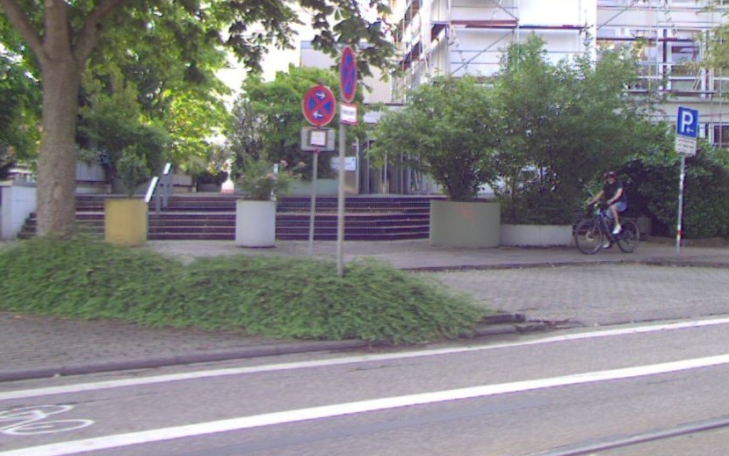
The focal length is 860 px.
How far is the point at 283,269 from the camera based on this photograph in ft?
34.7

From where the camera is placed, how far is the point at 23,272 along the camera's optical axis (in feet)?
40.0

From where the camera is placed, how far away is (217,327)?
29.8 ft

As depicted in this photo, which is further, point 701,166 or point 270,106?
point 270,106

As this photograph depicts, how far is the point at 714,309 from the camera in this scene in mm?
11613

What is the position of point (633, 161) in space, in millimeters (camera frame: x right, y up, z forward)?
(6713, 1618, 21681)

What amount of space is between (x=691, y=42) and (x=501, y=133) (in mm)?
24222

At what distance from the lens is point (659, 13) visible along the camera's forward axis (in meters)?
35.5

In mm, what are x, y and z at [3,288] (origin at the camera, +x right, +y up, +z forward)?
(-4512, -721, 10763)

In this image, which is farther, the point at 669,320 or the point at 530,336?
the point at 669,320

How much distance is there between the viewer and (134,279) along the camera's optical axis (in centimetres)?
1081

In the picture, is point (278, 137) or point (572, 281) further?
point (278, 137)

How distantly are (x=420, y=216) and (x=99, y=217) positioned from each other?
27.3 feet

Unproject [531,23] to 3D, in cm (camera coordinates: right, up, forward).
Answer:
(634, 746, 3257)

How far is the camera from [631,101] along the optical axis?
20432mm

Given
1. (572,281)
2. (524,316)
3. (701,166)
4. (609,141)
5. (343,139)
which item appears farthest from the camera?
(343,139)

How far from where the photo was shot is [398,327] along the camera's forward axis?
31.2ft

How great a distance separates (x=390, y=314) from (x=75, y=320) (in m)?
3.41

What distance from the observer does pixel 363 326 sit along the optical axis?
375 inches

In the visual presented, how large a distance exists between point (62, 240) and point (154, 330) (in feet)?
34.2

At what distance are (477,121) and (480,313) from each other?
32.6 feet

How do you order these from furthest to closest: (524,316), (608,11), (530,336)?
(608,11)
(524,316)
(530,336)

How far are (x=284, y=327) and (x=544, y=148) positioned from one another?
12.1m
